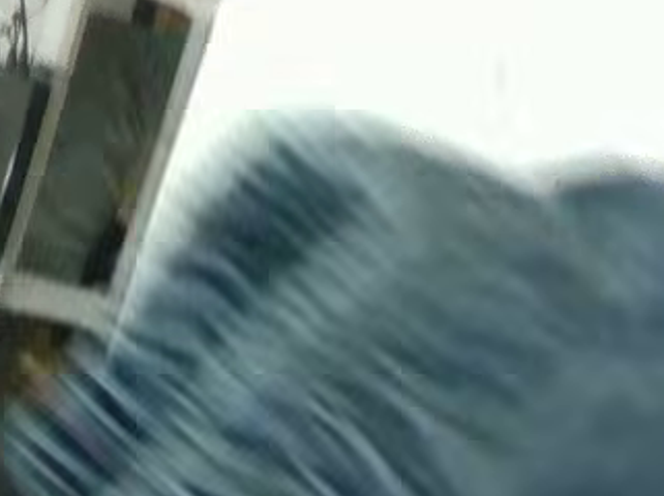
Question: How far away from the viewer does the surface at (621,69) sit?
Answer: 52.6 cm

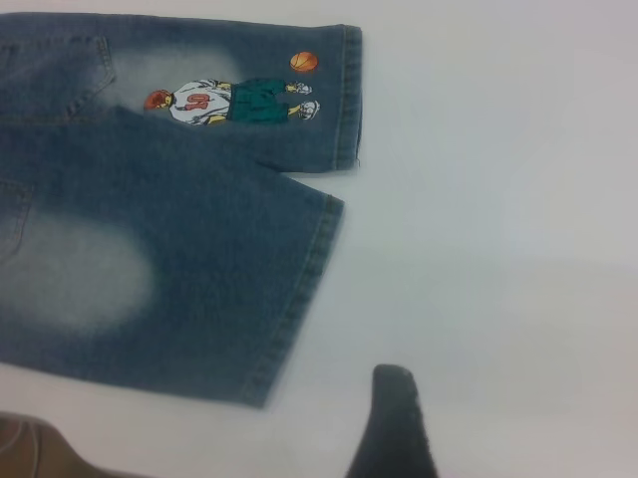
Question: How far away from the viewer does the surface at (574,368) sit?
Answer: 40.8 cm

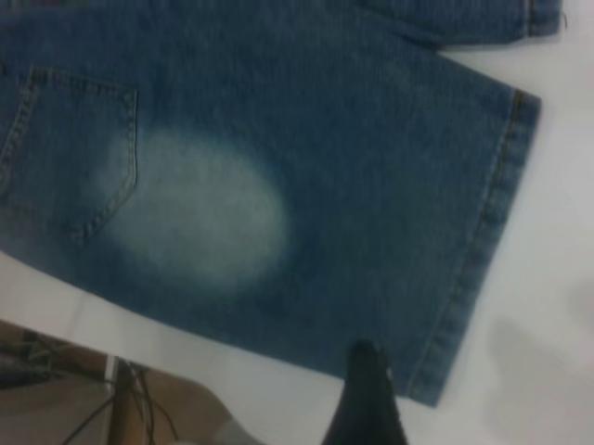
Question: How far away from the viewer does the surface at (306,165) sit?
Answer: 36.5 cm

